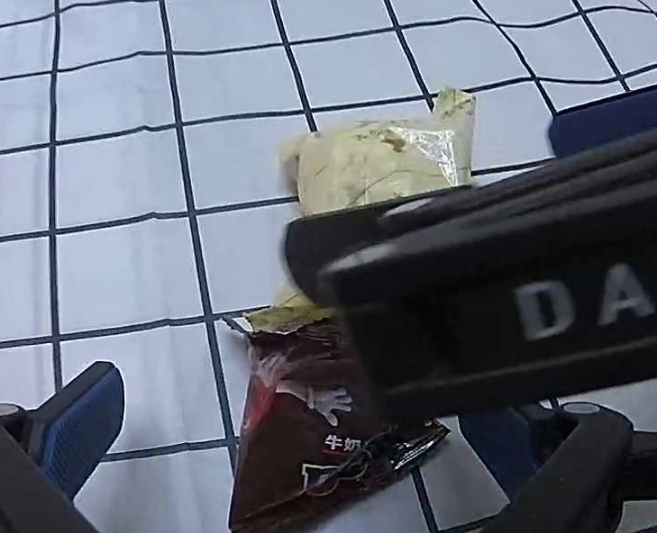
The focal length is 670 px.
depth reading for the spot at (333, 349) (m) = 0.156
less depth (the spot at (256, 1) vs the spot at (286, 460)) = spot at (286, 460)
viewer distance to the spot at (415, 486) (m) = 0.176
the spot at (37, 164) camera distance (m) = 0.219
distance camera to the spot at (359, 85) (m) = 0.251
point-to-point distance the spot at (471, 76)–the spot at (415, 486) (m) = 0.161
